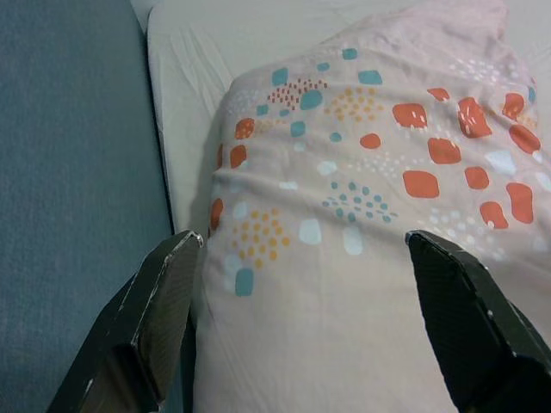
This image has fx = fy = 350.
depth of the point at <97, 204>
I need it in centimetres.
29.6
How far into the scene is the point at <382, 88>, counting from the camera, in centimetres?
36.5
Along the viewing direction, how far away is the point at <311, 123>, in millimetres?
360
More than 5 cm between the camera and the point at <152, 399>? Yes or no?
yes
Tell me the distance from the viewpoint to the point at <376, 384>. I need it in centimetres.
23.7
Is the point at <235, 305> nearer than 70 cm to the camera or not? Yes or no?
yes
